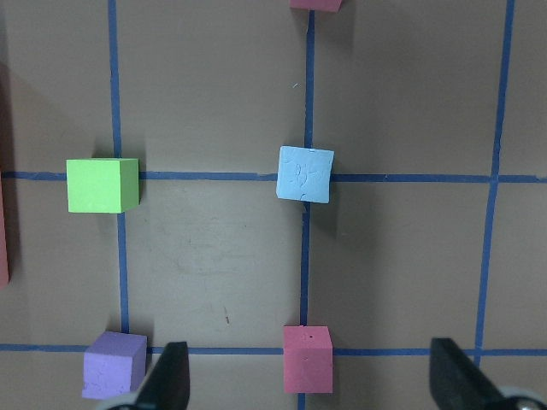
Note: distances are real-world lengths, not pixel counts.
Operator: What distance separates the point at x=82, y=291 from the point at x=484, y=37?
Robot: 604 millimetres
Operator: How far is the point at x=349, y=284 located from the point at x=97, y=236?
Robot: 342 millimetres
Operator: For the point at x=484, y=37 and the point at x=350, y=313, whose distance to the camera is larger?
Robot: The point at x=350, y=313
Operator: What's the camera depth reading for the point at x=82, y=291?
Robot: 542 millimetres
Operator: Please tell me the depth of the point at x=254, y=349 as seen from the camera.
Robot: 558 millimetres
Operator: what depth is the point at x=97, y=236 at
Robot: 526 millimetres
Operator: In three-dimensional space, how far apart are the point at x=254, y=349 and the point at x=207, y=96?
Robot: 346 millimetres
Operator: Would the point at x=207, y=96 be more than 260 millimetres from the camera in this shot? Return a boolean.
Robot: True
